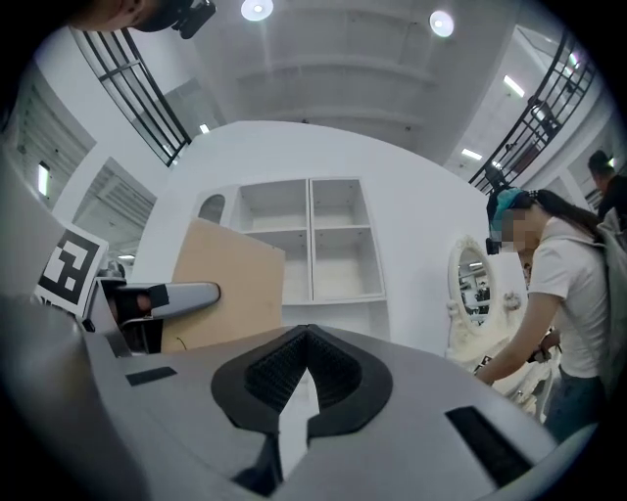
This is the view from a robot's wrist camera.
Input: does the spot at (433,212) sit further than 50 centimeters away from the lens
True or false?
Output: true
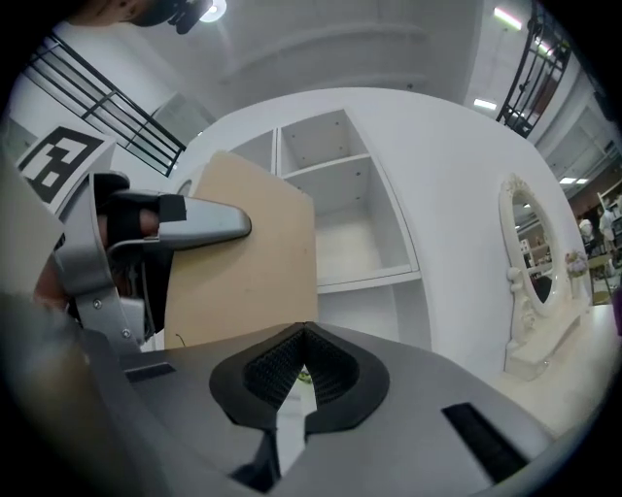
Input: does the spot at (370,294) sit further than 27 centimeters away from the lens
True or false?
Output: true
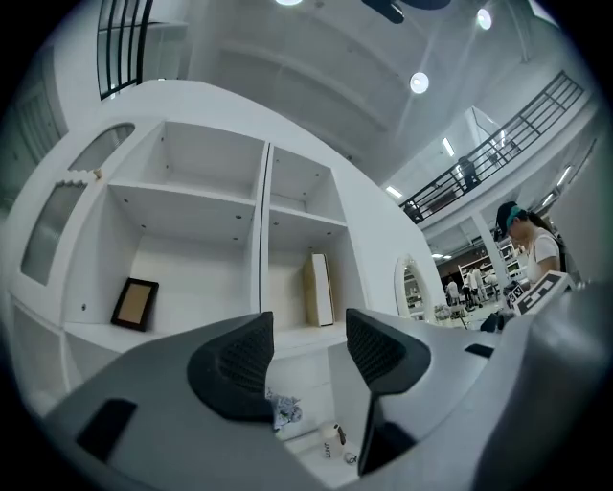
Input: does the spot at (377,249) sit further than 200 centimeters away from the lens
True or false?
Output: false
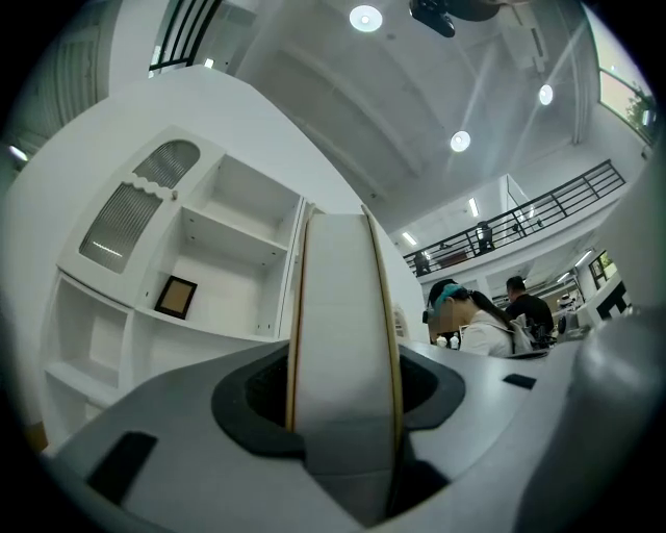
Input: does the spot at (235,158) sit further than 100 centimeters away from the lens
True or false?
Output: false
